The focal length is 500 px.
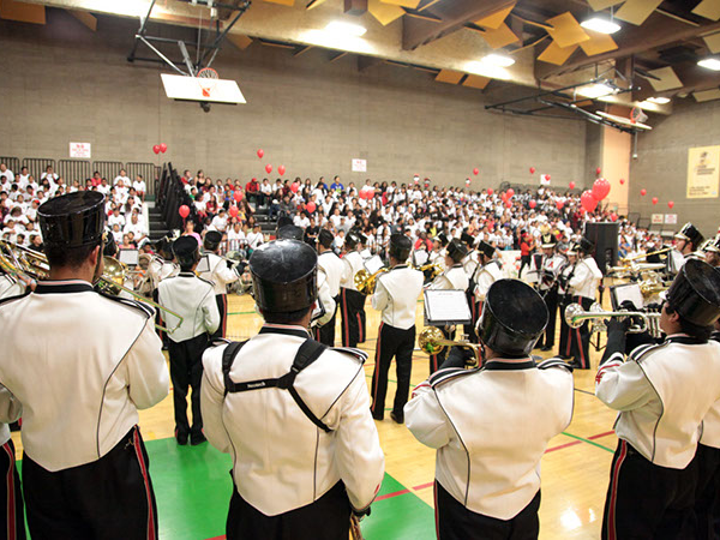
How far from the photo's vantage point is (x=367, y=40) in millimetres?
17765

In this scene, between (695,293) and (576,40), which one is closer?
(695,293)

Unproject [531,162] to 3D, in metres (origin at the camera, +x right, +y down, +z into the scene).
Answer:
(9.64, -6.06, 28.42)

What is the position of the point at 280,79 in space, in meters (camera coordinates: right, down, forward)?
(-3.28, -7.83, 20.77)

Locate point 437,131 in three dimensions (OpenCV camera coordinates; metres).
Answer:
(3.83, -6.86, 24.95)

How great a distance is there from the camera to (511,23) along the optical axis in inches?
703

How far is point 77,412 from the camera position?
6.43ft

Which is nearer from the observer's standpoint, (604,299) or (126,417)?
(126,417)

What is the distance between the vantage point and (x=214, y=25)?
15.4 metres

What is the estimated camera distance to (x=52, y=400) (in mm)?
1937

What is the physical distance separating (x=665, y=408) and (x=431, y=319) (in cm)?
251

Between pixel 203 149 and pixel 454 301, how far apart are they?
1685 cm

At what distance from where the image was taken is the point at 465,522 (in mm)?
2044

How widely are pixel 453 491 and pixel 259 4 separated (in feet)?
54.4

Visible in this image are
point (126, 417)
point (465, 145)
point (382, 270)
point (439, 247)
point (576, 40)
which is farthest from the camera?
point (465, 145)

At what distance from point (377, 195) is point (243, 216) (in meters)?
6.56

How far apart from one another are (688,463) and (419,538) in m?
1.71

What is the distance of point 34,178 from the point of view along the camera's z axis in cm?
1656

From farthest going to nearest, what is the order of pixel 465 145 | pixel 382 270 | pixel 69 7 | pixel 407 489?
pixel 465 145 > pixel 69 7 > pixel 382 270 > pixel 407 489

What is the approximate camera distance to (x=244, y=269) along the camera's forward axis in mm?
13223

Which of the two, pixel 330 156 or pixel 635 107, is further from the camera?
pixel 635 107

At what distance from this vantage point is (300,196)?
62.1 ft

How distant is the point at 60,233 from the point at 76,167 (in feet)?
59.1
